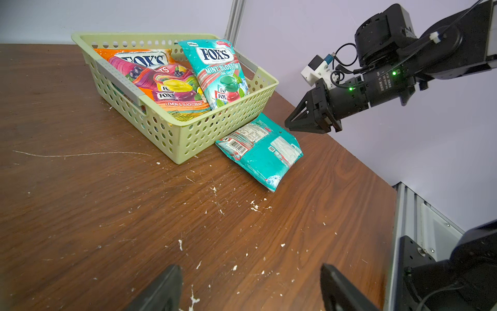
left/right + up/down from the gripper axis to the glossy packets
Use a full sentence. The lateral and vertical move bringing the gripper in line with the glossy packets is 5.8 centimetres to the left and 9.6 centimetres up.
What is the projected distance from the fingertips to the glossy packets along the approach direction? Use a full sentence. Moving straight along its axis, the tool tip reaches the level of the glossy packets after 34.6 centimetres.
